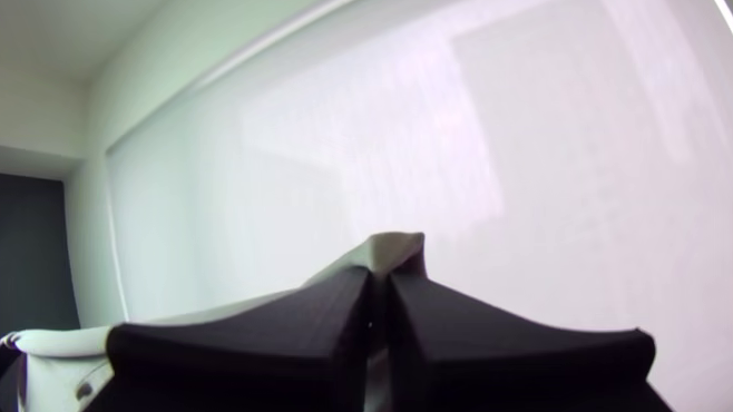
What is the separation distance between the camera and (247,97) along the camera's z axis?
34.39 inches

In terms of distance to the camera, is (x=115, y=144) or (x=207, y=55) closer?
(x=207, y=55)

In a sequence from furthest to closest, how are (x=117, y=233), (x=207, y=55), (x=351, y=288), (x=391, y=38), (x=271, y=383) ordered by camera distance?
(x=117, y=233) → (x=207, y=55) → (x=391, y=38) → (x=351, y=288) → (x=271, y=383)

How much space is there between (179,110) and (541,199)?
957mm

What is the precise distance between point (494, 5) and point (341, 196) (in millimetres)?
486

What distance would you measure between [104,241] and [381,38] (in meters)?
1.19

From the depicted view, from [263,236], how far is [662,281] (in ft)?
2.67

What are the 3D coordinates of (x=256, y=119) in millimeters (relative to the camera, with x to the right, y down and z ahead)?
(-258, -199, 857)

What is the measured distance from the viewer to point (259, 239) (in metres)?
0.84

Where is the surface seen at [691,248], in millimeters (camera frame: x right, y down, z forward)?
(565, 90, 489)

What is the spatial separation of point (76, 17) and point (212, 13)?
693 mm

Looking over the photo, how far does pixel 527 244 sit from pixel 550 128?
20.5 cm

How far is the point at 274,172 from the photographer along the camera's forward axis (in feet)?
2.72

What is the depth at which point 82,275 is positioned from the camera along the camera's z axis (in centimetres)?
126.3

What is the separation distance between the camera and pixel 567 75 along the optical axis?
58.2 centimetres

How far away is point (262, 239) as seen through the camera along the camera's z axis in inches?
33.06

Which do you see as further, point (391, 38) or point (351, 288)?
point (391, 38)

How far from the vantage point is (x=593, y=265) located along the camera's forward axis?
0.57m

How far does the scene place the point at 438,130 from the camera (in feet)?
2.24

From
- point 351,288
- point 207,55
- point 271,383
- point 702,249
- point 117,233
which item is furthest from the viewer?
point 117,233

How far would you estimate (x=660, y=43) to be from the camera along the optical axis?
0.50m

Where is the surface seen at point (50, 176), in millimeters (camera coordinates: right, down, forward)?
(-1462, -98, 1319)
